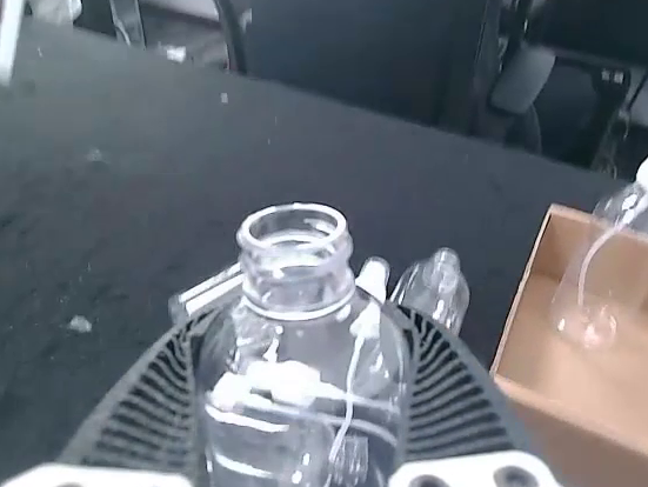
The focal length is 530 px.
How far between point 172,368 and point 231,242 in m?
0.33

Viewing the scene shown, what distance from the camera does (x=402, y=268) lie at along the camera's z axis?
41.8 cm

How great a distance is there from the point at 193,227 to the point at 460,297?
8.74 inches

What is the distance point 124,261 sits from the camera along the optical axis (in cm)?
40.9

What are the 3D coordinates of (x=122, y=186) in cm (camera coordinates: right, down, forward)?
(-18.1, -5.1, 48.1)

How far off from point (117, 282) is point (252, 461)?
0.32 metres

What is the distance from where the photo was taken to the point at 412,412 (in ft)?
0.32

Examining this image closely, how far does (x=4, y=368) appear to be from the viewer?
33.2 centimetres

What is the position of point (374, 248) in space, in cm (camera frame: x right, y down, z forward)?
(4.1, 0.4, 43.5)

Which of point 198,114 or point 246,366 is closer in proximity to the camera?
point 246,366

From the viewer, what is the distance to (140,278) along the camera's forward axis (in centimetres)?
39.6

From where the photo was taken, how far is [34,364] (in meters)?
0.34

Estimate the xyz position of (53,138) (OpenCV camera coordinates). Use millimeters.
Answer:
(-272, -106, 539)

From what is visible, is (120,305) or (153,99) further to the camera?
(153,99)

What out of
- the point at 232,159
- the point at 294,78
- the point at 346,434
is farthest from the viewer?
the point at 294,78

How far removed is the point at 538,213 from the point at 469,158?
9.4 cm

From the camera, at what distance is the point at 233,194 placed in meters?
0.48

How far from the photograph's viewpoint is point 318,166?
51.3cm

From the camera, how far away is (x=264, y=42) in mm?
885

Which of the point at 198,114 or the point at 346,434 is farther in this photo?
the point at 198,114

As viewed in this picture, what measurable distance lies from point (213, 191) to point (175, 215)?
44 millimetres

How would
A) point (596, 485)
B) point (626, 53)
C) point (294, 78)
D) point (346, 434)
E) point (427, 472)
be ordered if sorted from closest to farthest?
point (427, 472) < point (346, 434) < point (596, 485) < point (294, 78) < point (626, 53)

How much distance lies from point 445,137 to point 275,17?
430mm
